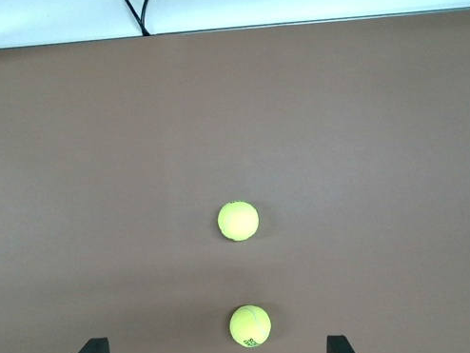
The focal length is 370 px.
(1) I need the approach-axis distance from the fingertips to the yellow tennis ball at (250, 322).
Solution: 40.8 centimetres
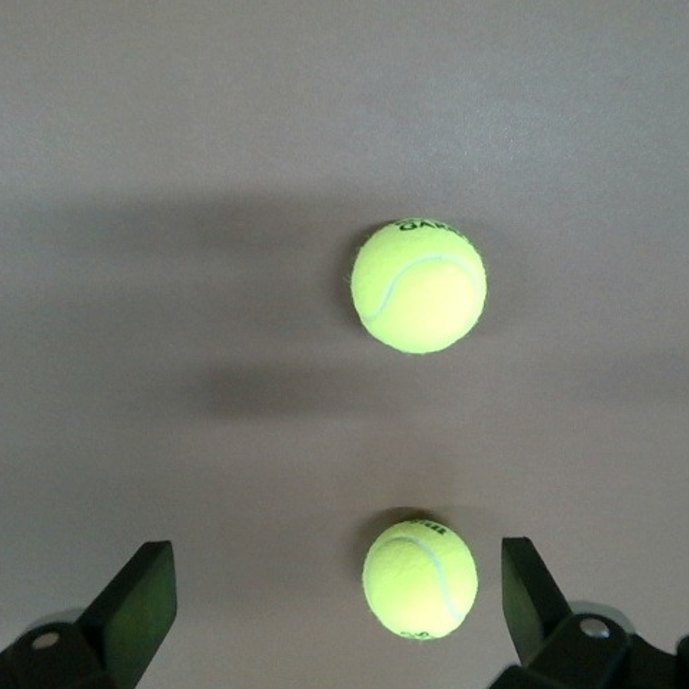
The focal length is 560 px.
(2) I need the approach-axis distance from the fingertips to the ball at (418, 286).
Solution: 10.0 centimetres
